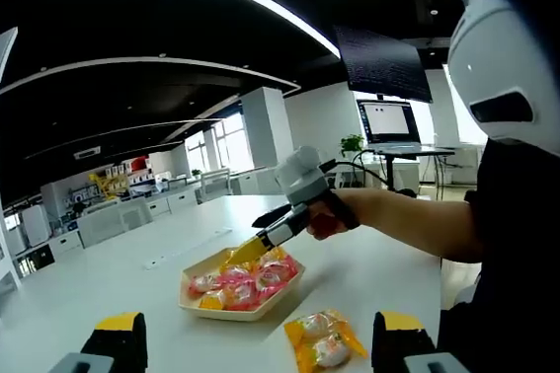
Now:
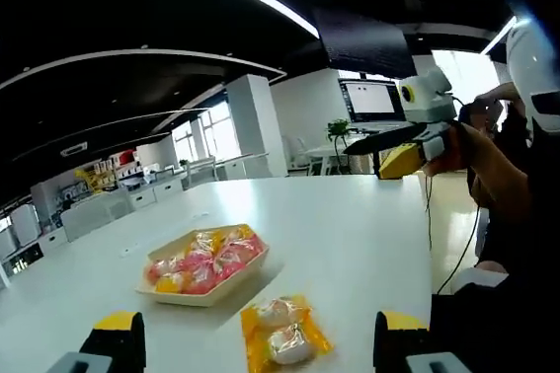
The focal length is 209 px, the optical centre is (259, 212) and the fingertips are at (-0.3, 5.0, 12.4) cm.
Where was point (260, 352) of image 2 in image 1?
[308, 358]
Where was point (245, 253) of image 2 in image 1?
[283, 273]
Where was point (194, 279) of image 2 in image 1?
[237, 297]
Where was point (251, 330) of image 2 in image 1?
[298, 340]
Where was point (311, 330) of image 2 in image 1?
[349, 337]
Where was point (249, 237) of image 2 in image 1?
[283, 257]
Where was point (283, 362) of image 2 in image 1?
[328, 365]
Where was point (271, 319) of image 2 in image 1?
[314, 330]
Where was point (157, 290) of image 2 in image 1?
[201, 306]
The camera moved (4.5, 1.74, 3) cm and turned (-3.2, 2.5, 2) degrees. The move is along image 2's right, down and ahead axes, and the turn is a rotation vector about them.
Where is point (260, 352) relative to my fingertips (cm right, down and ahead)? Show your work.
In image 1: (308, 358)
Lens distortion: too large to triangulate
Depth ≈ 14.3 cm
Right of the camera ≈ 0.1 cm
Down from the camera ≈ 11.5 cm
Offset = (right, down, depth) − fingertips = (0.1, 11.5, 14.3) − (-0.3, 5.0, 12.4) = (0.4, 6.5, 1.9) cm
Would closing now pinch that exact spot? no
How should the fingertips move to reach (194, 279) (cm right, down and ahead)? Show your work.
In image 1: (237, 297)
Lens distortion: too large to triangulate
Depth ≈ 24.9 cm
Right of the camera ≈ -8.3 cm
Down from the camera ≈ 8.7 cm
Offset = (right, down, depth) − fingertips = (-8.3, 8.7, 24.9) − (-0.3, 5.0, 12.4) = (-8.0, 3.7, 12.5) cm
Would closing now pinch that exact spot? no
